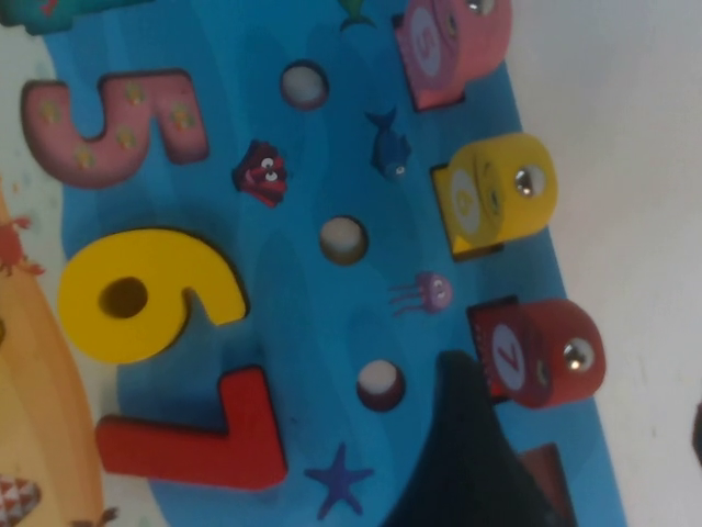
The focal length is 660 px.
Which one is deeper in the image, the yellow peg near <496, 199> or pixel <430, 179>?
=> pixel <430, 179>
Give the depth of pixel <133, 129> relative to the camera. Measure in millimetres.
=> I'd estimate 162 millimetres.
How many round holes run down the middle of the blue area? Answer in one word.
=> Three
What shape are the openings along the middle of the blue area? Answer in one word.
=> Round
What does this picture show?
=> A blue sea-themed children's board with colourful number pieces, painted sea creatures and numbered blocks along one edge, with a dark blurry gripper part in the foreground.
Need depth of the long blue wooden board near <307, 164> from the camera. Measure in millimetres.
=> Approximately 166 millimetres.
